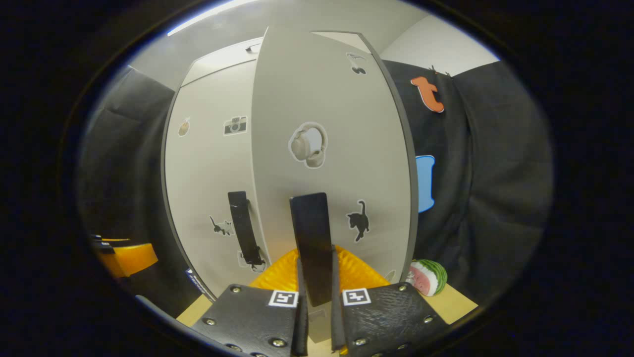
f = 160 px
closer to viewer pixel x=373, y=281 vs pixel x=436, y=136 - Pixel x=373, y=281
straight-line distance pixel x=434, y=245 to pixel x=436, y=136 - 28.1 in
pixel x=360, y=280 z distance from camera - 3.3 in
pixel x=434, y=245 or pixel x=443, y=116 farther away - Pixel x=434, y=245
